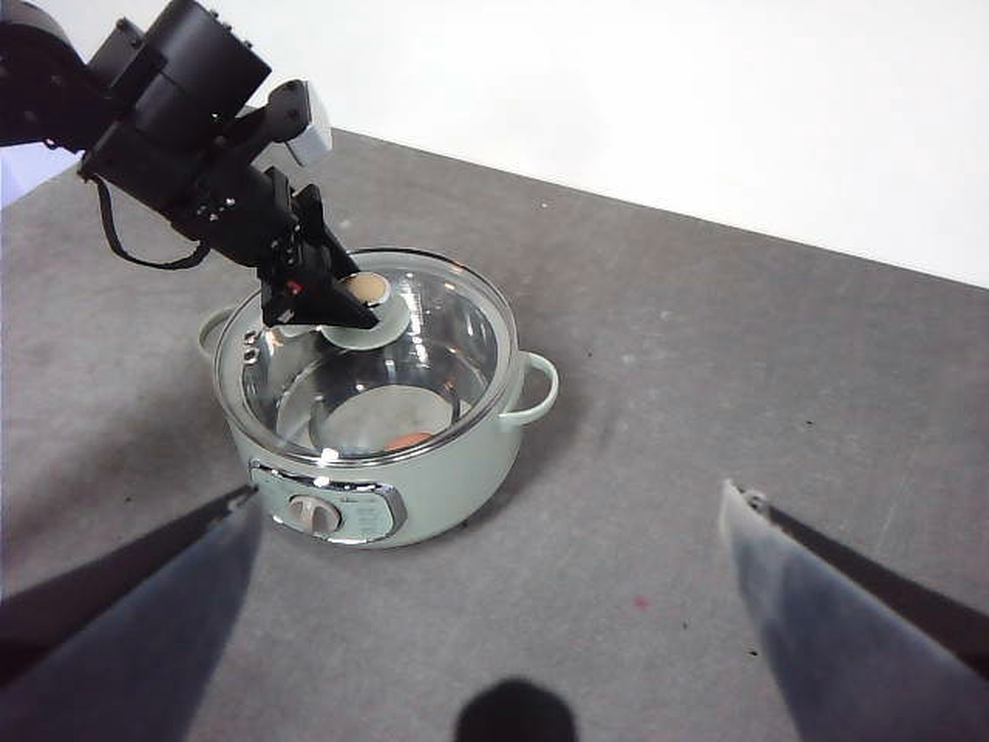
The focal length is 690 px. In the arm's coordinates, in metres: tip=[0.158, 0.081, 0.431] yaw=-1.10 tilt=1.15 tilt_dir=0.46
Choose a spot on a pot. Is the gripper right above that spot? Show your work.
Pot: pixel (450, 481)
Spot straight below the gripper: below the picture
Error right in the picture ≈ -0.034 m
Error up in the picture ≈ 0.235 m
Picture right, in the arm's axes = (cos(yaw), sin(yaw)) = (cos(-1.10), sin(-1.10)) = (0.454, -0.891)
Picture up, in the arm's axes = (-sin(yaw), cos(yaw)) = (0.891, 0.454)
Move = error right * picture right + error up * picture up = -0.034 * (0.454, -0.891) + 0.235 * (0.891, 0.454) = (0.194, 0.137) m
Goal = tip + move = (0.158, 0.081) + (0.194, 0.137) = (0.352, 0.218) m
Distance to move = sqrt(0.194^2 + 0.137^2) = 0.237 m
Lined up (within 0.02 m)? 0.237 >= 0.02, so no
